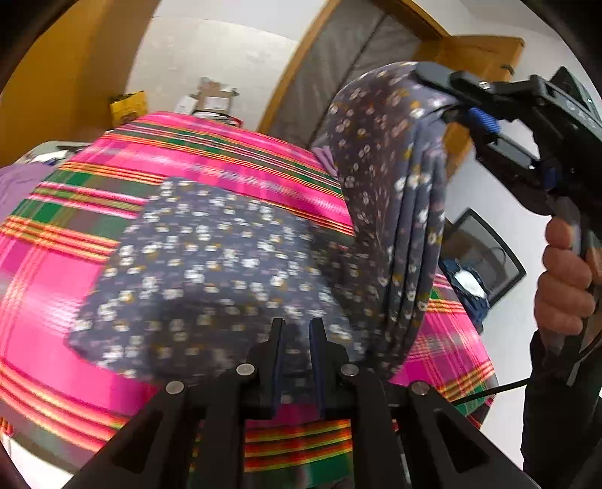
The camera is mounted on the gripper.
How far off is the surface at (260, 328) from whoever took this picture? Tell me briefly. About 16.8 centimeters.
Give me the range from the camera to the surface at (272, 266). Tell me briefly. Roughly 21.0 centimeters from the viewpoint.
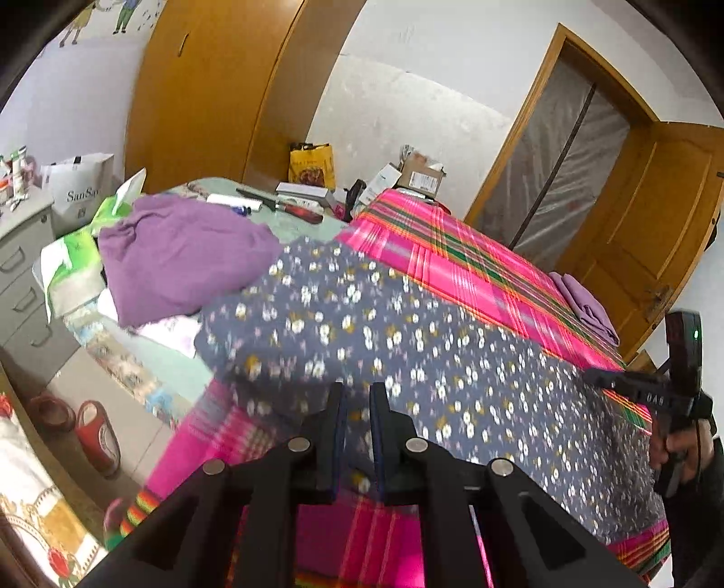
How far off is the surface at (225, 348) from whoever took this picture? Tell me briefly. About 12.9 centimeters.
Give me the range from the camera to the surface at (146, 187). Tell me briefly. Roughly 88.3 centimeters from the viewpoint.
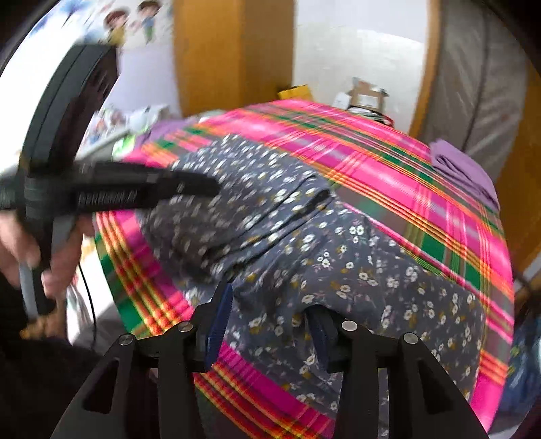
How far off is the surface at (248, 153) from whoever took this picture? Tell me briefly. About 28.3 centimeters.
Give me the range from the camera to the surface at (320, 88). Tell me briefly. Roughly 126.2 centimeters from the viewpoint.
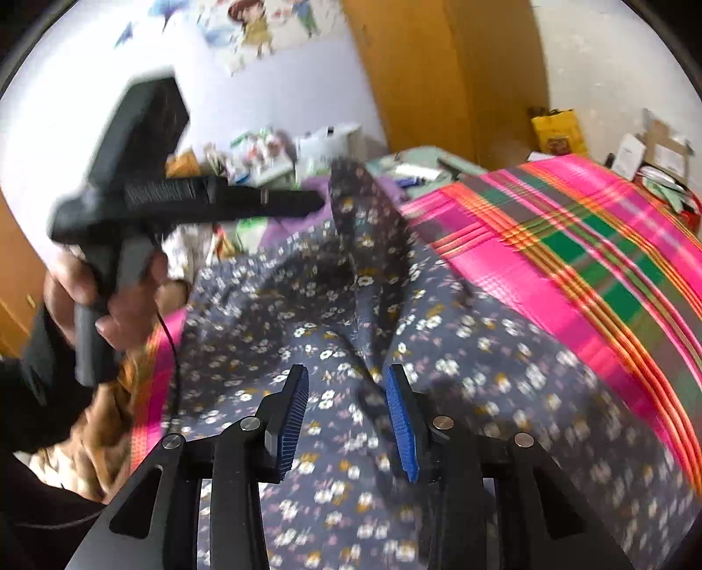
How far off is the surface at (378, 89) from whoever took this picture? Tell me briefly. About 98.5 centimeters.
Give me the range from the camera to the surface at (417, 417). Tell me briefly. Roughly 8.1 centimeters from the viewpoint.
